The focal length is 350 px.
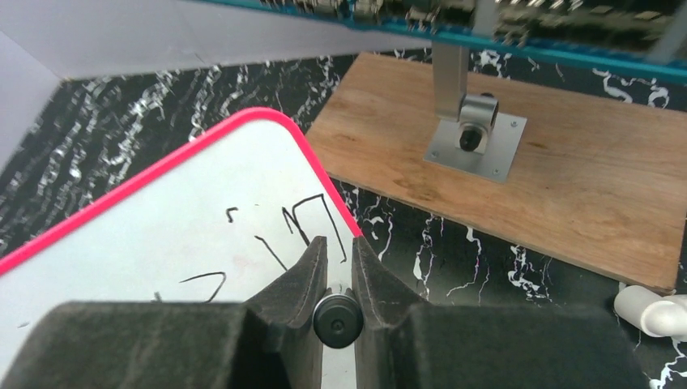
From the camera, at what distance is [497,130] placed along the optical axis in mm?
436

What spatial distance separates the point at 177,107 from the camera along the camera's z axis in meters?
0.618

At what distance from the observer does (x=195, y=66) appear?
0.663m

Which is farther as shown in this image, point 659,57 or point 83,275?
point 83,275

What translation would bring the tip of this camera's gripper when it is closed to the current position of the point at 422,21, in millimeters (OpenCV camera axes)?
(45, -100, 15)

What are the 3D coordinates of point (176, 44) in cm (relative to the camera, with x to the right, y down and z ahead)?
(-30.3, -27.8, 62.9)

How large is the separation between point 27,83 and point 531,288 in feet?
3.172

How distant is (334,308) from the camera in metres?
0.094

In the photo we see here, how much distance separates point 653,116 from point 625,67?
0.361 metres

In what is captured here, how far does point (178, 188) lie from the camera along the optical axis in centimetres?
20.0

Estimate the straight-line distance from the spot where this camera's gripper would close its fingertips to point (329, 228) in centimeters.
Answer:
9.0

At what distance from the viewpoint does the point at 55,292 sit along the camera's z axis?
7.42 inches

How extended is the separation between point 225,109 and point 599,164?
1.759 feet

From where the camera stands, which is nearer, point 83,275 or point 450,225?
point 83,275

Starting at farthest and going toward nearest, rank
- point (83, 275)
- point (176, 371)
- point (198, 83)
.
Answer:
point (198, 83) > point (83, 275) > point (176, 371)

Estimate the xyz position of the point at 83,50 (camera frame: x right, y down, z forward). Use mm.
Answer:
(-509, -287, 677)

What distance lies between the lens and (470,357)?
3.1cm

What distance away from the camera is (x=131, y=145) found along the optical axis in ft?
1.952

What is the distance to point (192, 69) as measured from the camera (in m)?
0.663

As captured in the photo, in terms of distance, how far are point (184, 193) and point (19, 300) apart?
9.9cm

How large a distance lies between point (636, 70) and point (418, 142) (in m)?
0.317

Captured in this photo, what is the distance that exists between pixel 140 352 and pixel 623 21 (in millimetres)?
174

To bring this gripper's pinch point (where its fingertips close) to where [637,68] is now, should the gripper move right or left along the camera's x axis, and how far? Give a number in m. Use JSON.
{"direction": "right", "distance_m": 0.126}

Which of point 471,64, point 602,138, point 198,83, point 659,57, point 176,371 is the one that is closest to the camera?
point 176,371

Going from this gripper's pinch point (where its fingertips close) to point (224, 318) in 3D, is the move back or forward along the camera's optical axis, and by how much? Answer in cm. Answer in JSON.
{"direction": "back", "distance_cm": 11.6}

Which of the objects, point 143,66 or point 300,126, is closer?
point 300,126

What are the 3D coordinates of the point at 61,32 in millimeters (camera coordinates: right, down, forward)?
(-527, -308, 647)
